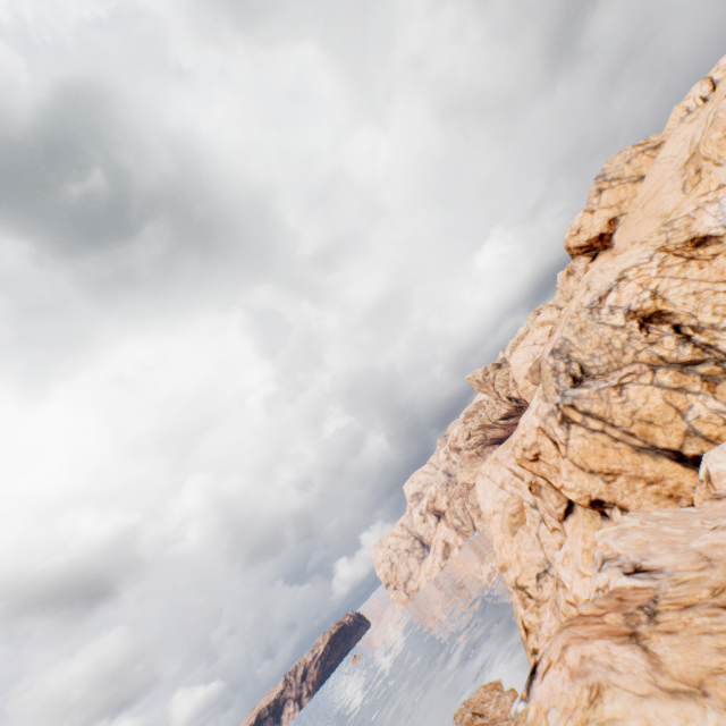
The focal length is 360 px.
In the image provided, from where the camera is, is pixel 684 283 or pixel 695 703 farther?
pixel 684 283

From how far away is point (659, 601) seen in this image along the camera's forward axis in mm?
10898

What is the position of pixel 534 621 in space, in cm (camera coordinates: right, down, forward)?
(2120, 3184, 4478)

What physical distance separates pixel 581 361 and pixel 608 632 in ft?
72.0

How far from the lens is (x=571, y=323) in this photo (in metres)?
28.4

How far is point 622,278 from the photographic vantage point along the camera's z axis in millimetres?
26469

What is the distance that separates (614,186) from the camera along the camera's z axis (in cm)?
4344

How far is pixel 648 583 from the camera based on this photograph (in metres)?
12.1

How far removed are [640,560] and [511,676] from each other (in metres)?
47.5

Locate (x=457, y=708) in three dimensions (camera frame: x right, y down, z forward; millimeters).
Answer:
(13349, 48678, 51156)

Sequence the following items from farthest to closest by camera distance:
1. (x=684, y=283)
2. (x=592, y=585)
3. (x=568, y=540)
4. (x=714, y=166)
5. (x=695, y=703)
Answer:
(x=568, y=540)
(x=714, y=166)
(x=684, y=283)
(x=592, y=585)
(x=695, y=703)

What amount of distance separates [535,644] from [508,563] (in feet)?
32.8

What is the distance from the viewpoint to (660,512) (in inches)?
651

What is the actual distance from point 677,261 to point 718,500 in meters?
16.6

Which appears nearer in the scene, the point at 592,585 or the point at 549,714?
the point at 549,714

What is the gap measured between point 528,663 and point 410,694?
37909 mm

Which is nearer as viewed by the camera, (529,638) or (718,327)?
(718,327)

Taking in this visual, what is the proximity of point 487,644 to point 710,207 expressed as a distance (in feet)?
219

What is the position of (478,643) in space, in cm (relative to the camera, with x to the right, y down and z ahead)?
(1999, 4875, 6303)

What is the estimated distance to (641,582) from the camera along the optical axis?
12305mm

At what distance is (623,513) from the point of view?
88.8ft

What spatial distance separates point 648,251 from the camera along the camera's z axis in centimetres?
2606

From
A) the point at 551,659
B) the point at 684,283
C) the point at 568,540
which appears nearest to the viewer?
the point at 551,659
